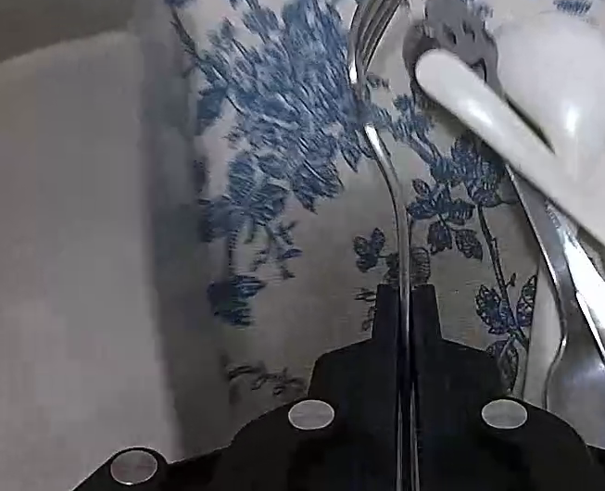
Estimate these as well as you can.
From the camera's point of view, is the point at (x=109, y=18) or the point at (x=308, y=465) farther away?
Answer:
the point at (x=109, y=18)
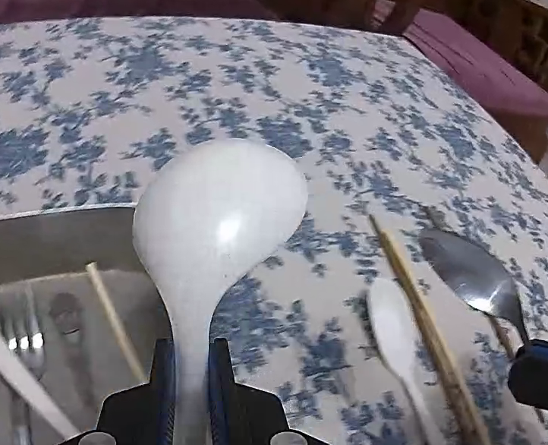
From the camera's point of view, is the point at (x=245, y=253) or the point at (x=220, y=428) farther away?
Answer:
the point at (x=245, y=253)
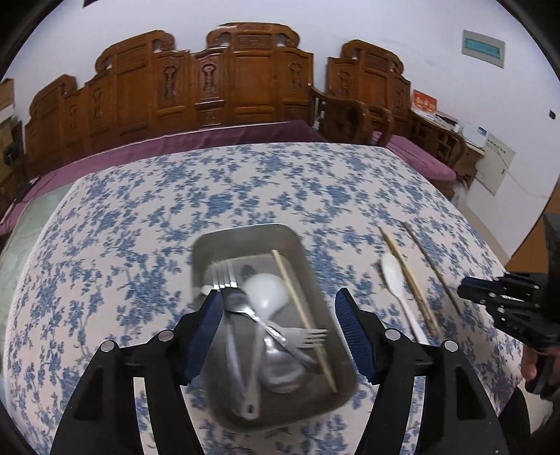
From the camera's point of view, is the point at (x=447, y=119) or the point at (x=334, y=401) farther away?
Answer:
the point at (x=447, y=119)
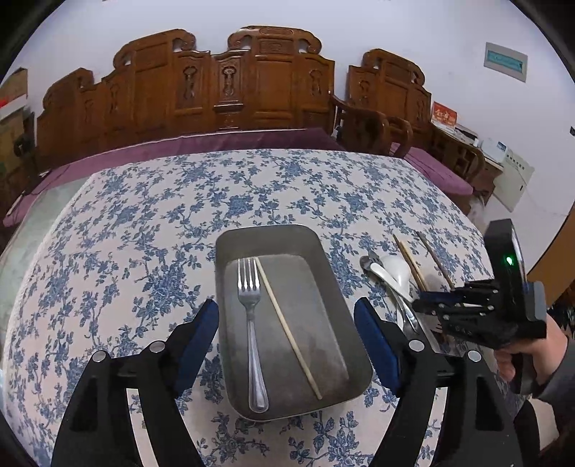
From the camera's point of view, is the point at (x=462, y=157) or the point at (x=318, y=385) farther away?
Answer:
the point at (x=462, y=157)
